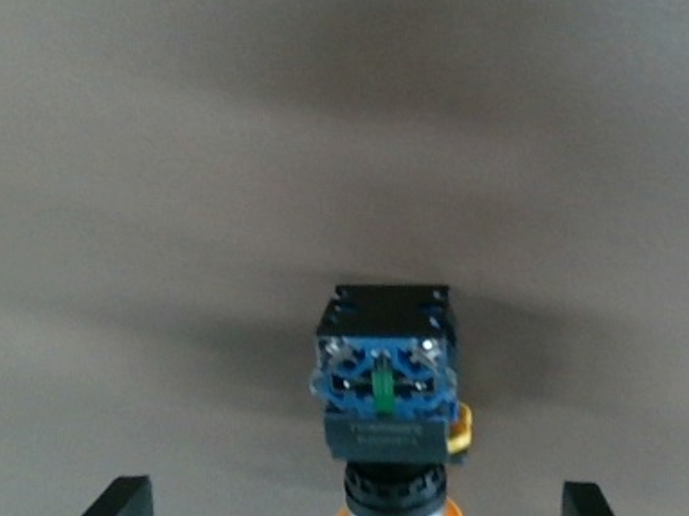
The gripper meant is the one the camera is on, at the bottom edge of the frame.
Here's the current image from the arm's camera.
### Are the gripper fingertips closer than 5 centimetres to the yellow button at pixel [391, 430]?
Yes

